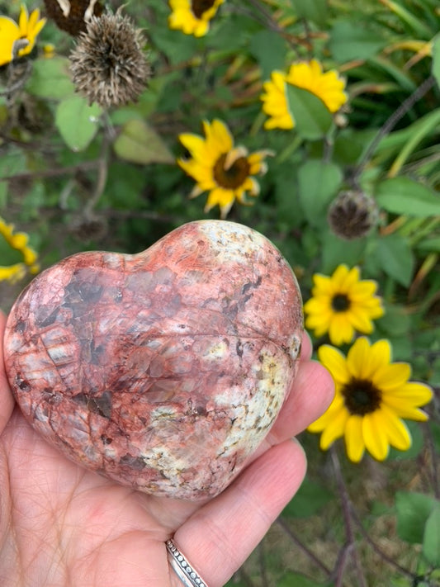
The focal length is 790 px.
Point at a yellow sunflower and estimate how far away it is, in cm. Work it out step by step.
Location: (369, 400)
Edge pixels: (364, 337), (374, 457)
Size in pixels = sqrt((374 - 364)**2 + (457 - 337)**2) = 120 px
True size ~ 6.7 cm
Distance = focal length * true size / size in pixels = 790 * 6.7 / 120 = 44.1 cm
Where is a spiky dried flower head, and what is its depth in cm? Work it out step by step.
Location: (110, 61)
Edge pixels: (109, 106), (111, 14)
Size in pixels = sqrt((111 - 109)**2 + (106 - 14)**2) = 92 px
True size ~ 4.6 cm
Distance = focal length * true size / size in pixels = 790 * 4.6 / 92 = 39.5 cm
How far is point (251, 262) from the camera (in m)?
0.388
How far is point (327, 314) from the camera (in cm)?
47.8
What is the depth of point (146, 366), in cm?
37.2
